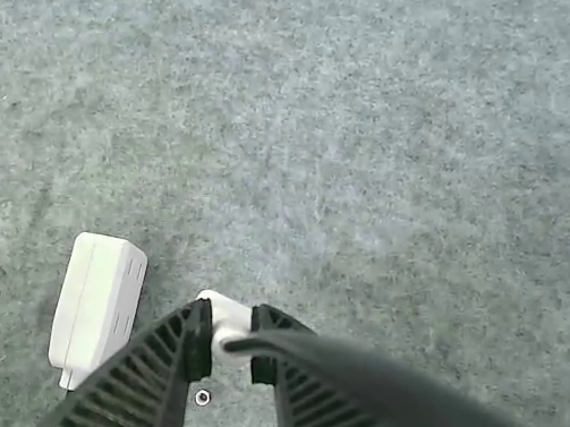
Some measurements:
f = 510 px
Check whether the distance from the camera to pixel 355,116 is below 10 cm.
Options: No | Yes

No

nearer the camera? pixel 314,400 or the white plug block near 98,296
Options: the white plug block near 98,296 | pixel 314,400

pixel 314,400

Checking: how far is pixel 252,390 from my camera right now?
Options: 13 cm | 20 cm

20 cm

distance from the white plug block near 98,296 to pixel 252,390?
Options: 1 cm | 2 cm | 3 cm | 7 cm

7 cm

